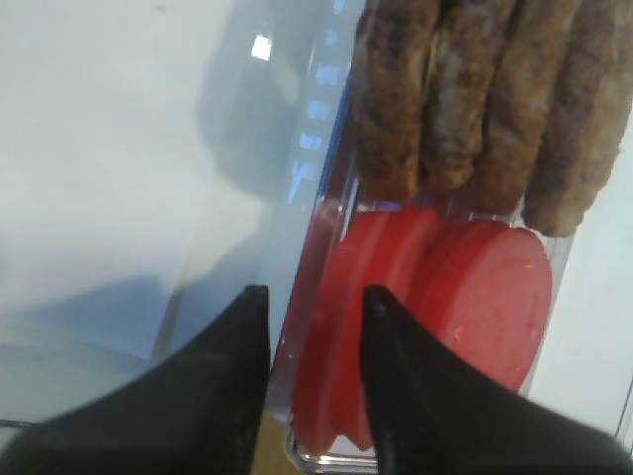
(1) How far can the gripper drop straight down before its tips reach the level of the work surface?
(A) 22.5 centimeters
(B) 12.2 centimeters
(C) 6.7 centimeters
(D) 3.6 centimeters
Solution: C
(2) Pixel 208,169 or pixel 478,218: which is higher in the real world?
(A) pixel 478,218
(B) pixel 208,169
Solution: A
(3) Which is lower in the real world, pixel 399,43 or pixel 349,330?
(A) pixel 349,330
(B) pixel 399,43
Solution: A
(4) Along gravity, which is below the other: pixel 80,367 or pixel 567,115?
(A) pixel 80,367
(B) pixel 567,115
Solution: A
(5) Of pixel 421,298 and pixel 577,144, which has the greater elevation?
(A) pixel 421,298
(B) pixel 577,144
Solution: B
